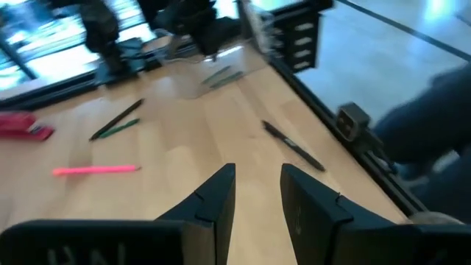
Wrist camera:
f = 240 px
Would a robot that believes the slim pink pen at column 129, row 168 is further left than the black pen at column 270, row 129 in this view be mistaken?
Answer: no
If this photo were printed as a transparency, would the slim pink pen at column 129, row 168 appear on the left or right when viewed face-up?
Answer: left
